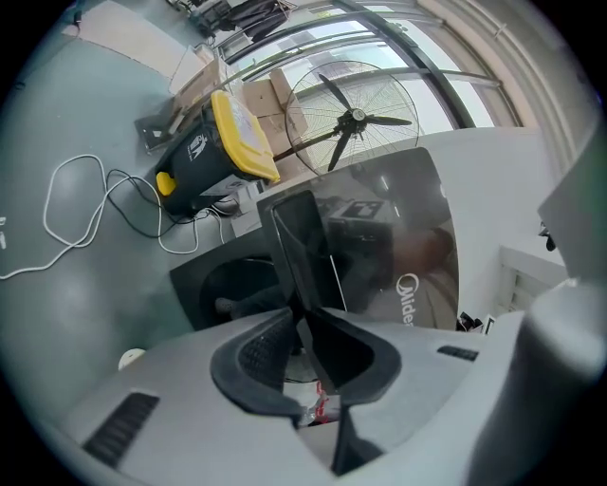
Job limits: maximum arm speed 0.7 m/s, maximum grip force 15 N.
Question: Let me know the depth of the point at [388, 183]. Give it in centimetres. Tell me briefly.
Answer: Relative to the camera, the point at [388, 183] sits at a depth of 11.5 centimeters.

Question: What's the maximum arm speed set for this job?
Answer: The maximum arm speed is 0.7 m/s.

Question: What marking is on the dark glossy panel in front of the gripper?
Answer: It has a white logo with lettering that appears to read "Midea".

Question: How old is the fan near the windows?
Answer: Can't tell from the photo

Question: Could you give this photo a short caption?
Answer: Gripper's view of a cluttered workshop

